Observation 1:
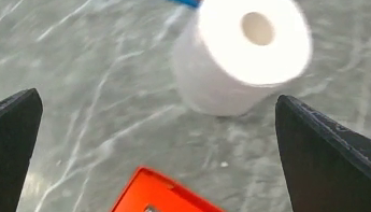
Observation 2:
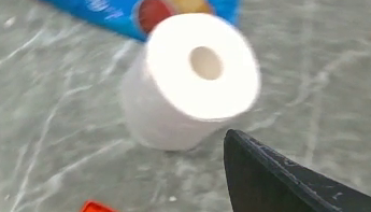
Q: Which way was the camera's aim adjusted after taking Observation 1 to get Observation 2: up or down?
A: up
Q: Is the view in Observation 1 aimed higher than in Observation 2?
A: no
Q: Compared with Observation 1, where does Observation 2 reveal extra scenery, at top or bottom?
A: top
